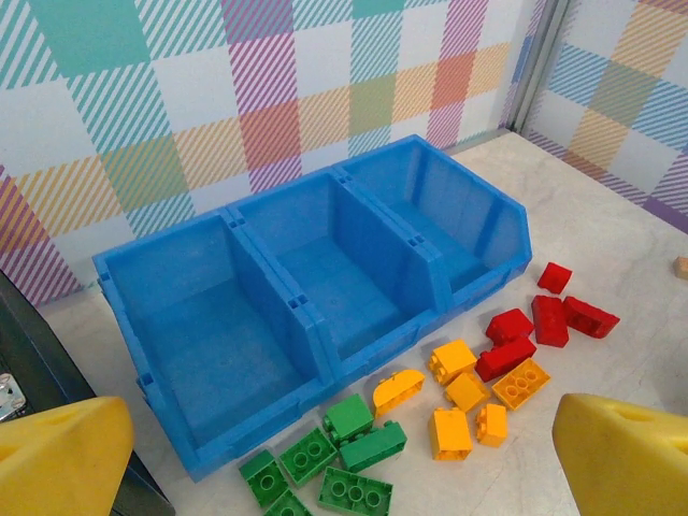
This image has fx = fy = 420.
Question: Which would need a smaller patch of clear table to be put down, the blue tray at pixel (312, 323) or the green bricks at pixel (371, 444)?
Answer: the green bricks

Question: Between the claim that the green bricks at pixel (371, 444) is further left than the red bricks at pixel (538, 328) and the claim that the red bricks at pixel (538, 328) is further left than the green bricks at pixel (371, 444), which is mistaken, the second claim or the first claim?
Answer: the second claim

Question: The red bricks at pixel (538, 328) never gets reached by a sideways scan starting at the image centre if the scan goes which way, right or left?
Answer: left

Question: From one position equally far from both, which of the blue tray at pixel (312, 323) or the green bricks at pixel (371, 444) would still fit entirely in the frame at a tighter zoom?
Answer: the green bricks

